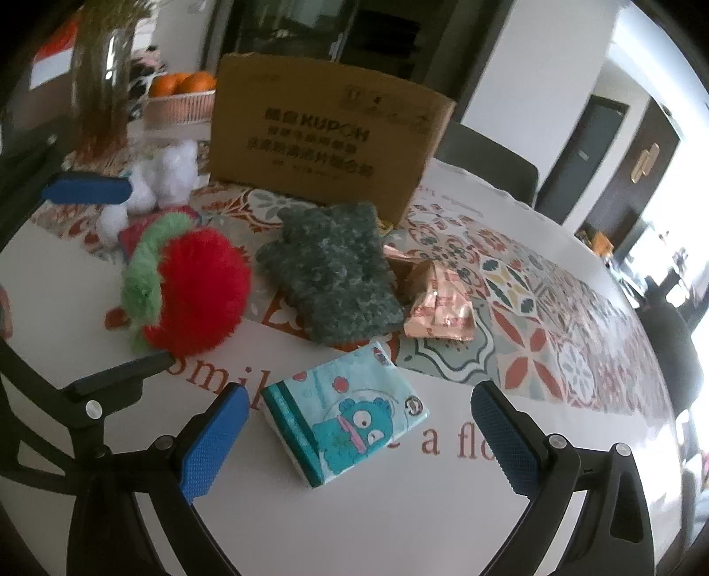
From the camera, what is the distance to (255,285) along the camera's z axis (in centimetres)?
18.9

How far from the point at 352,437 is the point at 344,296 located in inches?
3.37

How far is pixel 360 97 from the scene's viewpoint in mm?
189

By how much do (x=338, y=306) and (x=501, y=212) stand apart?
470 mm

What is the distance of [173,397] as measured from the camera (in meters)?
0.12

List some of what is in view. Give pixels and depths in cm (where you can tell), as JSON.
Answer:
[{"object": "upright cardboard box", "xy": [327, 146], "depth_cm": 22.8}, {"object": "glass vase", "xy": [101, 75]}, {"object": "copper foil packet", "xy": [438, 306], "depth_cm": 19.1}, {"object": "teal cartoon-printed tissue pack", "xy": [349, 421], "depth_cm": 11.8}, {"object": "patterned tablecloth", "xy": [554, 310], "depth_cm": 29.4}, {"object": "dark green fuzzy glove", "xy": [336, 275], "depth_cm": 17.8}]

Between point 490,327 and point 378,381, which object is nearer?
point 378,381

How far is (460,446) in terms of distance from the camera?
0.493 ft

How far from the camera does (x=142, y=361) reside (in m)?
0.08

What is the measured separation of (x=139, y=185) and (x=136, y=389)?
0.20m

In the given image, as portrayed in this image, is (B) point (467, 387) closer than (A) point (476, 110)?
Yes

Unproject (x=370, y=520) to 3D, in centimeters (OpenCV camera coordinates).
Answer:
(0.6, 11.2, 11.0)

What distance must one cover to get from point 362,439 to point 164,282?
119 millimetres

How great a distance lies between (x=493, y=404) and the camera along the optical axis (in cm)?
8.7

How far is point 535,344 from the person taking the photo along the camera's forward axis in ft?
0.78

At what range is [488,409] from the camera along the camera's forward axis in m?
0.09

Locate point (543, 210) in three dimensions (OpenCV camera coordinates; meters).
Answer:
(2.273, -1.165, 2.641)
